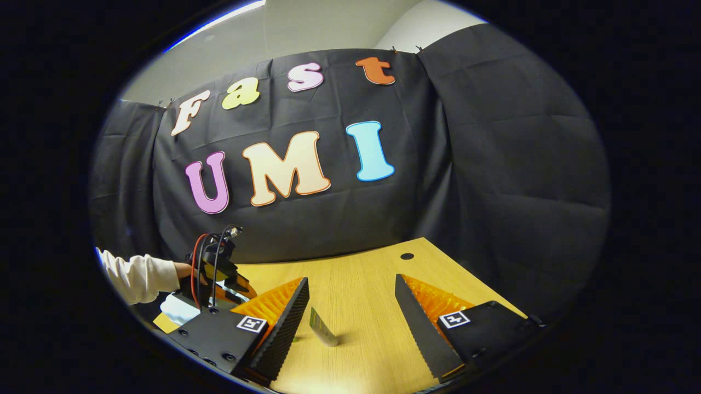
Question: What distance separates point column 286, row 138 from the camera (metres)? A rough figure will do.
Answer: 0.75 m

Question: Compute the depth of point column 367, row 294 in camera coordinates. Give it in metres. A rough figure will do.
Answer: 0.52 m

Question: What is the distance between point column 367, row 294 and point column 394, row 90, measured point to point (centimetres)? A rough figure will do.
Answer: 111 cm

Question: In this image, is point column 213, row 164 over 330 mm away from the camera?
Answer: Yes

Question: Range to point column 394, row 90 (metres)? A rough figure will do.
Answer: 0.78 m

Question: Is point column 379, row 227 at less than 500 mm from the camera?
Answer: No

